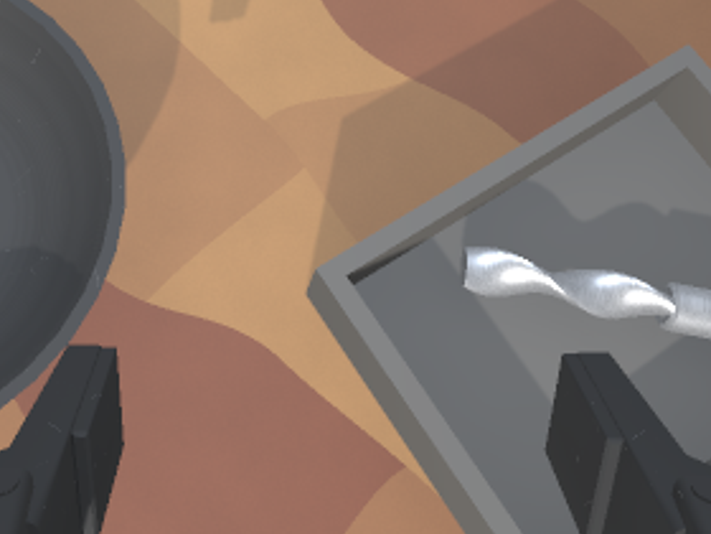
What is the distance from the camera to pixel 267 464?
19.6 cm

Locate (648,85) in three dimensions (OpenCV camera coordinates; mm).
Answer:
(72, -45, 219)

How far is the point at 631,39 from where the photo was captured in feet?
0.813

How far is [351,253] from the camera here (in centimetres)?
19.3

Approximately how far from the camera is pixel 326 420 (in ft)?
0.659

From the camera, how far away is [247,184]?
21.5 cm

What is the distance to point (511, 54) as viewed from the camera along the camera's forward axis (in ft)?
0.787

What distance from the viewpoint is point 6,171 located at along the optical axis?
20.1 cm

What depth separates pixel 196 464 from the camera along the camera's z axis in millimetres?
193
